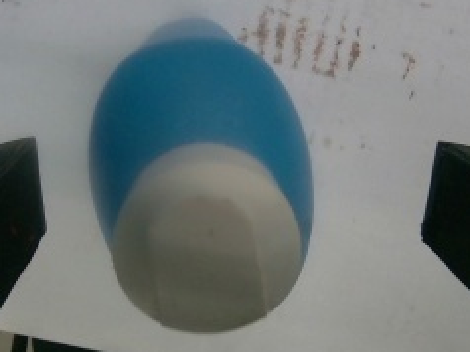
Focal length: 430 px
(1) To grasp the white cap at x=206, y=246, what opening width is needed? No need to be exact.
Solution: 3 cm
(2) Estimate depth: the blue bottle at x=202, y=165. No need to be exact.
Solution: 7 cm
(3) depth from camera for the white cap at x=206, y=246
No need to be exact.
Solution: 6 cm
